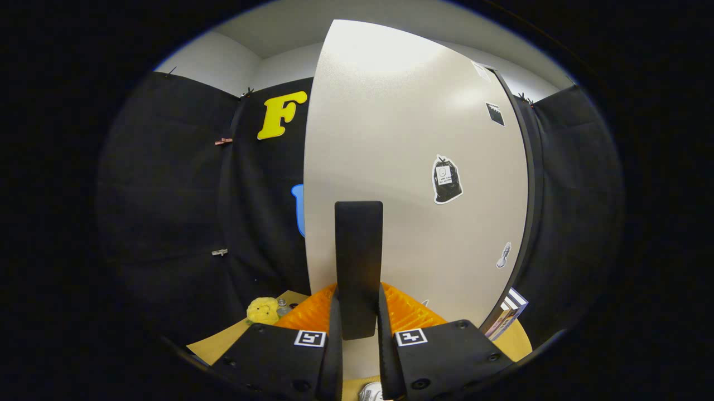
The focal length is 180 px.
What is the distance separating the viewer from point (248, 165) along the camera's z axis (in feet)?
2.575

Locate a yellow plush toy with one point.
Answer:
(262, 310)

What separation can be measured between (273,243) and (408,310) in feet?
2.903

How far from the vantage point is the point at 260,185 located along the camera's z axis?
796mm

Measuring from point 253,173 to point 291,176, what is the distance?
222 millimetres

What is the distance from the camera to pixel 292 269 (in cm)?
84.7

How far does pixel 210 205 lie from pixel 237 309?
2.254 ft

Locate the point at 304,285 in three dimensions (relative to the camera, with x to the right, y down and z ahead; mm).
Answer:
(-304, 478, 858)

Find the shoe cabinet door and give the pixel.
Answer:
(424, 139)

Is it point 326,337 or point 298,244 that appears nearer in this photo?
point 326,337

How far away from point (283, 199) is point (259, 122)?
50.4cm

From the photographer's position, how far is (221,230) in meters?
0.780

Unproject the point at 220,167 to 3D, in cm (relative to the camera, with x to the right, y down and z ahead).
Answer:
(-77.8, -25.6, 76.2)

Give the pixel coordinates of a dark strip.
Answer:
[532, 184]

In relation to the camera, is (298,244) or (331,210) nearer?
(331,210)

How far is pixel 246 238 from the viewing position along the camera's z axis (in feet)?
2.705

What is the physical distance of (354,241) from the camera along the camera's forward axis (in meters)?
0.110

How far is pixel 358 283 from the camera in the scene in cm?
11.2

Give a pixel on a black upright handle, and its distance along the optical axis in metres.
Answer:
(358, 245), 0.111 metres

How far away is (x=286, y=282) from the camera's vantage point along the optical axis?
0.857 metres

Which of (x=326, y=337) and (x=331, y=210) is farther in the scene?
(x=331, y=210)
